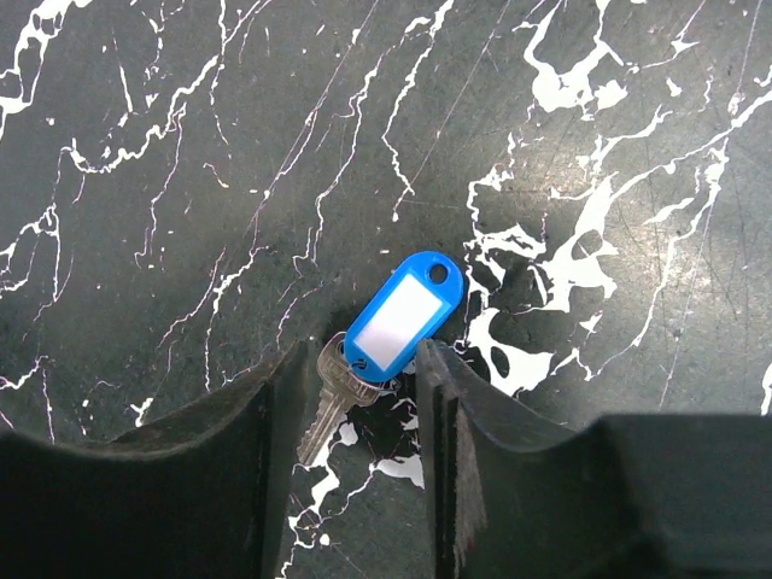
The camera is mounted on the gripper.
Q: If detections are sorted by top-left-origin y in ascending order, which comes first, the silver blade at pixel (328,404) or the white label at pixel (401,316)?
A: the white label
Q: Tearing strips off a print of this image starting at its top, which of the white label at pixel (401,316) or the silver blade at pixel (328,404) is torn away first?
A: the white label
